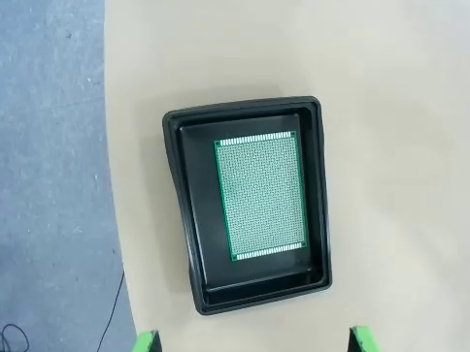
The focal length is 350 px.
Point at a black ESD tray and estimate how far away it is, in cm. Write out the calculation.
Position in the image: (226, 284)
Endpoints: (239, 102), (266, 302)
Size in the image = √((266 − 239)² + (302 − 102)²) = 202 px
True size ≈ 19.0 cm
Distance from the camera = focal length × true size / size in the image = 350 × 19.0 / 202 = 32.9 cm
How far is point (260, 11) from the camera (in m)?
0.292
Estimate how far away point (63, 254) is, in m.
1.137
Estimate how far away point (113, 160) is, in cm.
29.8
